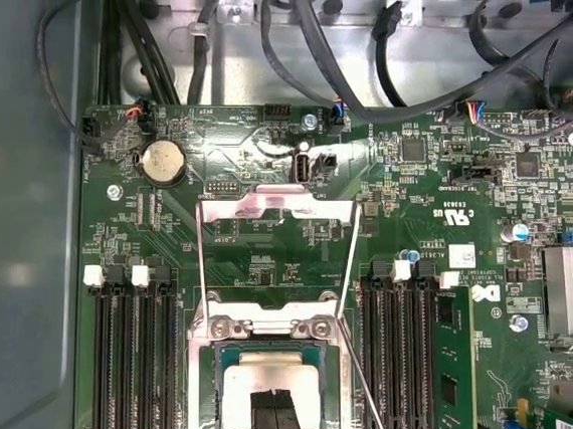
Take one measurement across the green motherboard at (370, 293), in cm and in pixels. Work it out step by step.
Actual size ≈ 22.4 cm
Opposite edges: (79, 292), (543, 294)
Size in pixels = sqrt((543 - 79)^2 + (294 - 292)^2) = 464 px
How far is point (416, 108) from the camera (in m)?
0.190
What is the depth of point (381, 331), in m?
0.187
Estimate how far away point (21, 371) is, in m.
0.143
